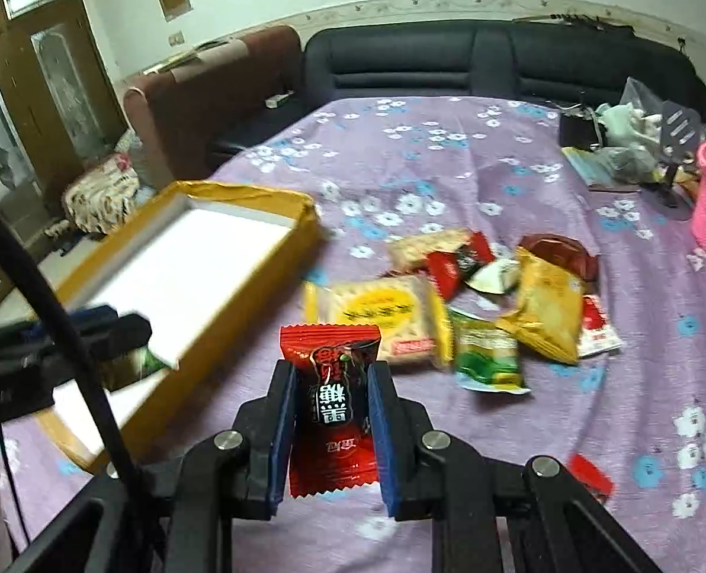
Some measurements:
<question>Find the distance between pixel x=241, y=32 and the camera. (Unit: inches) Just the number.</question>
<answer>67.1</answer>
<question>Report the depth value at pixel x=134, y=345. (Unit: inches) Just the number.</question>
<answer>5.9</answer>
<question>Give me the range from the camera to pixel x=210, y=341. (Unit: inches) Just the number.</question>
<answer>10.0</answer>
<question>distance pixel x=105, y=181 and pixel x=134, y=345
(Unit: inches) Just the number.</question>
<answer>90.5</answer>
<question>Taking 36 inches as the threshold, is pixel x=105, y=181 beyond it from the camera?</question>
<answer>Yes</answer>
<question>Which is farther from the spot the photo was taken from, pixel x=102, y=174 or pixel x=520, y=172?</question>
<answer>pixel x=102, y=174</answer>
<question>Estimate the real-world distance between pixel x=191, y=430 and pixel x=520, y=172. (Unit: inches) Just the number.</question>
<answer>17.3</answer>
